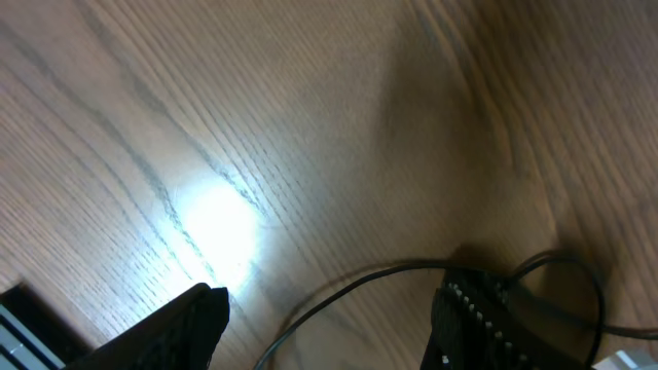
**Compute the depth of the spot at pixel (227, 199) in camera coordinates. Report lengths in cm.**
26.9 cm

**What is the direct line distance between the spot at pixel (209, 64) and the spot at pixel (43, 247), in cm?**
20.7 cm

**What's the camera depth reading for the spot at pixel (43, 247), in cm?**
27.5 cm

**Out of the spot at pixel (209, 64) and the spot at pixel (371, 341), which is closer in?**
the spot at pixel (209, 64)

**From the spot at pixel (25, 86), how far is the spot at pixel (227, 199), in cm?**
17.3 cm

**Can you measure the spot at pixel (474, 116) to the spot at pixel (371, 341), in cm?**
20.9 cm

